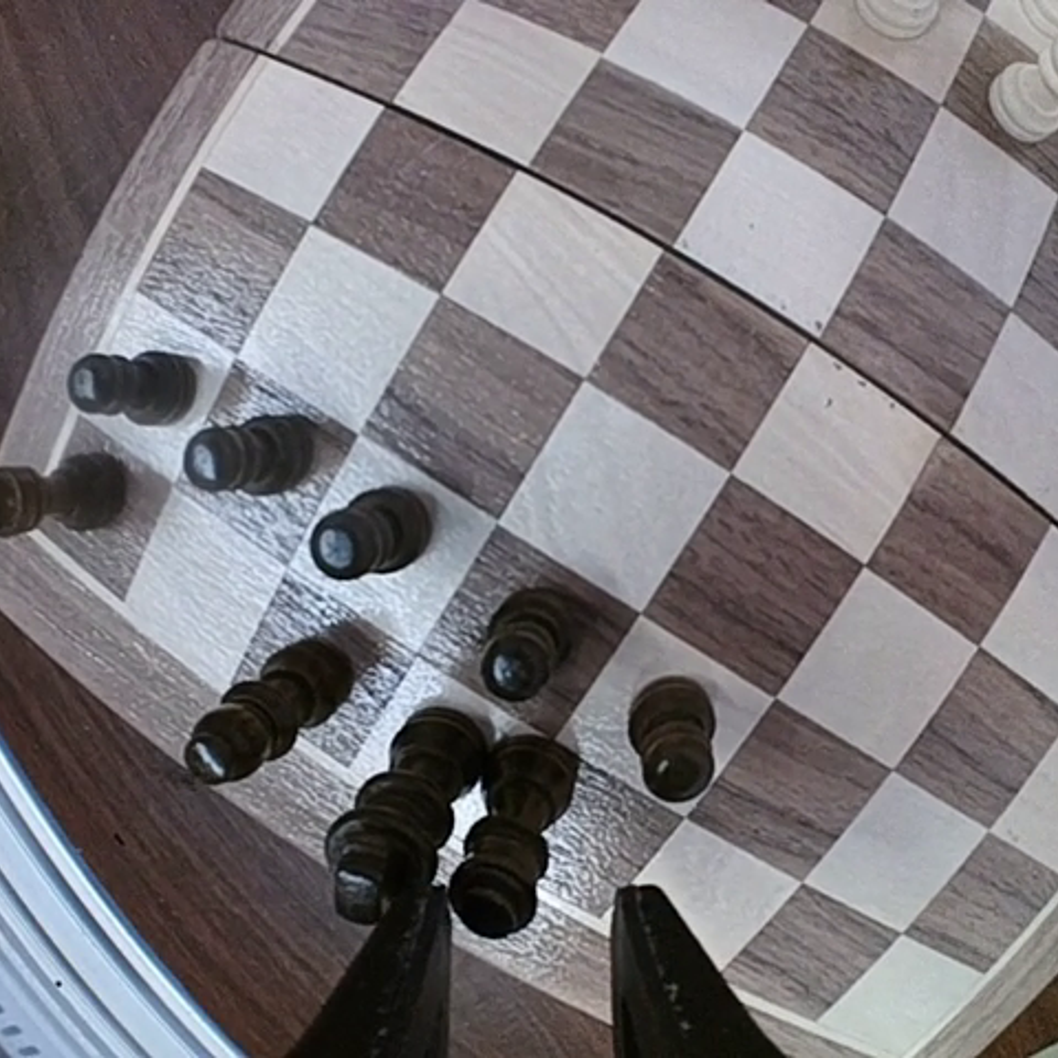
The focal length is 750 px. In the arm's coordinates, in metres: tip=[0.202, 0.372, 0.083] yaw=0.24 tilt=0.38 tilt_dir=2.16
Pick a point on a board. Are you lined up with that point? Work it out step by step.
Board: pixel (768, 362)
Spot straight below the gripper: (531, 919)
Gap right in the picture ≈ 0.038 m
Gap up in the picture ≈ 0.080 m
Picture right, in the arm's axes = (cos(yaw), sin(yaw)) = (cos(0.24), sin(0.24)) = (0.971, 0.238)
Picture up, in the arm's axes = (-sin(yaw), cos(yaw)) = (-0.238, 0.971)
Move = gap right * picture right + gap up * picture up = 0.038 * (0.971, 0.238) + 0.080 * (-0.238, 0.971) = (0.018, 0.087) m
New position = tip + move = (0.202, 0.372) + (0.018, 0.087) = (0.220, 0.459) m
Distance to move = sqrt(0.018^2 + 0.087^2) = 0.089 m
Lined up (within 0.02 m)? 0.089 >= 0.02, so no
